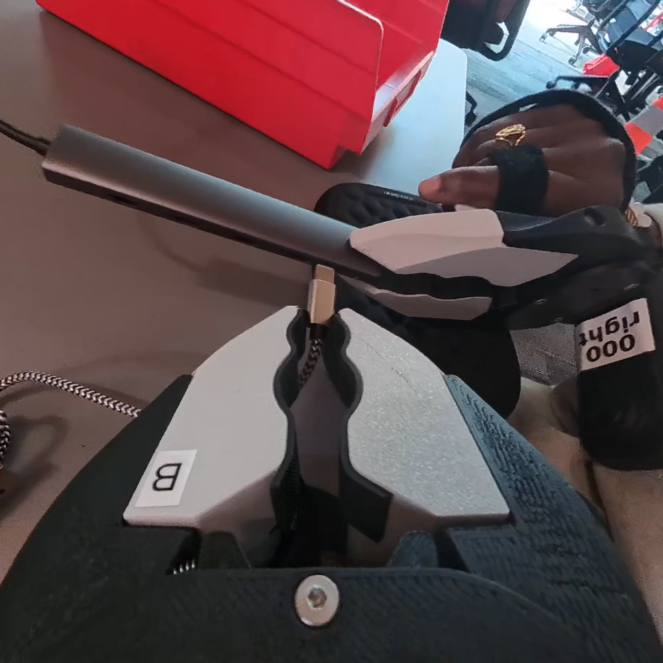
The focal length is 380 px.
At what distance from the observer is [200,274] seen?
0.692 ft

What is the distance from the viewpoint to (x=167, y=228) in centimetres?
22.1

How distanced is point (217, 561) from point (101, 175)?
12.6cm

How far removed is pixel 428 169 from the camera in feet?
1.168

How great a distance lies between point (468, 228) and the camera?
145 mm

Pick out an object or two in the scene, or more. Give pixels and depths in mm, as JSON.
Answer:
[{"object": "hub", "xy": [193, 193], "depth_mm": 135}, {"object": "plug", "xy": [320, 294], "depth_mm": 138}]

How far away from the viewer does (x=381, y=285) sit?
162 millimetres

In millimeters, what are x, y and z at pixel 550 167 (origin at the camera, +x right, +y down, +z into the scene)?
(98, -73, 174)

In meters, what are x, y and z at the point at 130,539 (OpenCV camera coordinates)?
(-0.032, 0.034, 0.059)

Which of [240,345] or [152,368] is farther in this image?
[152,368]

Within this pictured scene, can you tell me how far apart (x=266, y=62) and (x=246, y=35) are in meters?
0.019

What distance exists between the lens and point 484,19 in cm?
165.3

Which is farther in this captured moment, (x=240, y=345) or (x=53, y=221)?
(x=53, y=221)

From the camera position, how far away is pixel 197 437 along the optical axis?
8.1 cm

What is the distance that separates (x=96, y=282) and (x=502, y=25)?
219.3 cm

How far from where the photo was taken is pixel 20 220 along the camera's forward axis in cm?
19.2

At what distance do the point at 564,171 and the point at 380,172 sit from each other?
7.06 inches
